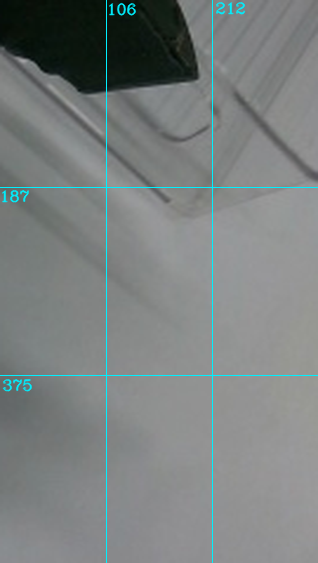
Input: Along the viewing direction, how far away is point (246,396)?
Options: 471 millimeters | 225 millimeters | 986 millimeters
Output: 225 millimeters
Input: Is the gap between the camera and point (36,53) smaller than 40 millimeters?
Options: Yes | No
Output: No
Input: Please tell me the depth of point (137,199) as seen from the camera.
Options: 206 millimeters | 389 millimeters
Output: 206 millimeters
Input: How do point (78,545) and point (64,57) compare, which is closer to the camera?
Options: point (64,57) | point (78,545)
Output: point (64,57)
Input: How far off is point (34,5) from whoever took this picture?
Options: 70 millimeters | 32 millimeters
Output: 70 millimeters
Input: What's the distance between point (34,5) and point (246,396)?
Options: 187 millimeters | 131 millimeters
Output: 187 millimeters
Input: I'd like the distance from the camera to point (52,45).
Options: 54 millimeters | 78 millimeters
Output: 78 millimeters
